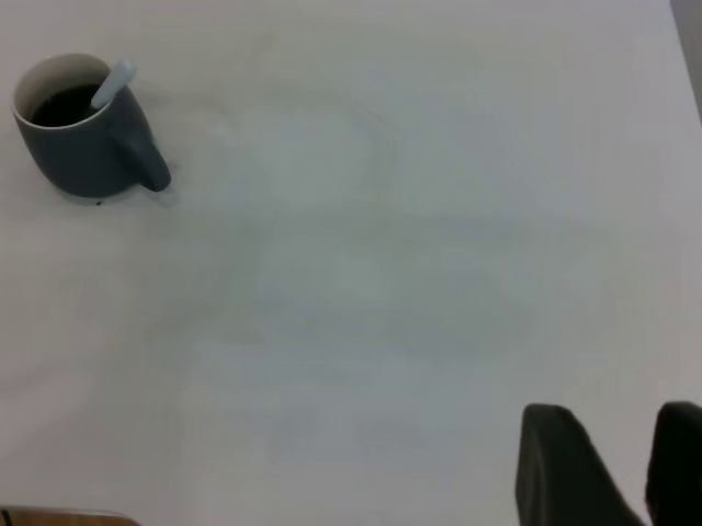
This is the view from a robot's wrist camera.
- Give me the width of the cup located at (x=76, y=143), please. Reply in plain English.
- Approximately 3.5 in.
